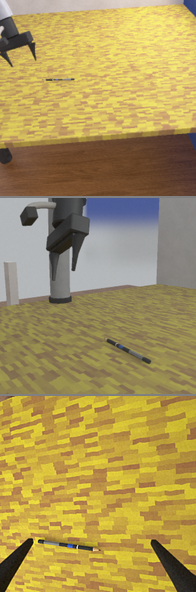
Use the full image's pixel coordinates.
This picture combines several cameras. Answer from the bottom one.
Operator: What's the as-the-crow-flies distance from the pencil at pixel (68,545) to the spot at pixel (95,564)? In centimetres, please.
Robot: Approximately 7.0 cm
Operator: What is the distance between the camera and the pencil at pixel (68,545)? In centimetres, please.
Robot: Approximately 28.6 cm
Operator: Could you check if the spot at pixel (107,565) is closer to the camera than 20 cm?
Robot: No
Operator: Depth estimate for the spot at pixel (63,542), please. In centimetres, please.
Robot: Approximately 29.8 cm
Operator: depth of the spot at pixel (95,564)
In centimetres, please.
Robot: Approximately 28.3 cm
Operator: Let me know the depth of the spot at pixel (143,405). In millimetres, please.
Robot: Approximately 234 mm
